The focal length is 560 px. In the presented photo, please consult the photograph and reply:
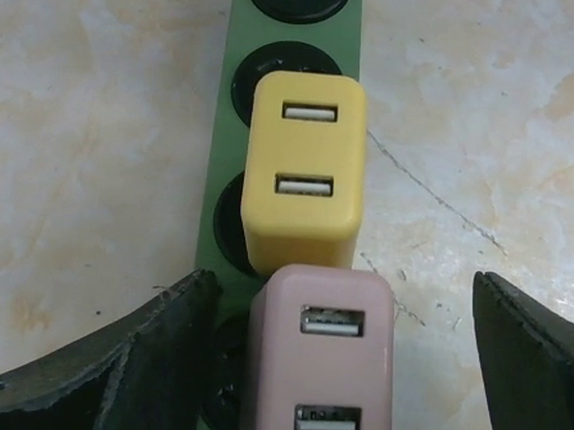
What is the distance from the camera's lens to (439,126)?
20.8 centimetres

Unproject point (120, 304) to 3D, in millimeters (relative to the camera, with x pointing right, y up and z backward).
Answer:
(-54, -29, -188)

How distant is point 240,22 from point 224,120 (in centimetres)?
3.8

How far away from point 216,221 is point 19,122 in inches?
3.81

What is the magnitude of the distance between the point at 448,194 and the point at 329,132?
0.09 meters

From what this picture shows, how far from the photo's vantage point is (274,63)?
18.2 cm

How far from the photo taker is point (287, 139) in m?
0.12

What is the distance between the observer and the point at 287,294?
107 millimetres

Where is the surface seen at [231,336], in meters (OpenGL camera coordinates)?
(-0.015, -0.033, -0.153)

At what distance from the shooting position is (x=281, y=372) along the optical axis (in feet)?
0.34

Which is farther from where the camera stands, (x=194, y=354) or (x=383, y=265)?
(x=383, y=265)

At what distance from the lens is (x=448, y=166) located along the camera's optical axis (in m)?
0.20

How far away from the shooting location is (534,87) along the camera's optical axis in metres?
0.21

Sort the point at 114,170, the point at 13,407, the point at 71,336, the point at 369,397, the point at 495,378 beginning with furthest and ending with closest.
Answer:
the point at 114,170, the point at 71,336, the point at 495,378, the point at 369,397, the point at 13,407

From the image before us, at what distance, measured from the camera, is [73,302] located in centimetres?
18.8

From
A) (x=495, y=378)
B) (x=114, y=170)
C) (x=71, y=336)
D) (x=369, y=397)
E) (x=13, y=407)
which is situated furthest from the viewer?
(x=114, y=170)

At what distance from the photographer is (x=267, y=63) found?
0.18 meters

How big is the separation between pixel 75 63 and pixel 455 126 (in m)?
0.15

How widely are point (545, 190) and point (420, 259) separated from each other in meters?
0.06

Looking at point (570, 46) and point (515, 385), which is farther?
point (570, 46)

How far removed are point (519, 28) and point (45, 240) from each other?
0.20 m

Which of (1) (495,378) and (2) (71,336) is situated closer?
(1) (495,378)

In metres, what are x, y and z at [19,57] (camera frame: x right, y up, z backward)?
(-0.102, 0.060, -0.222)
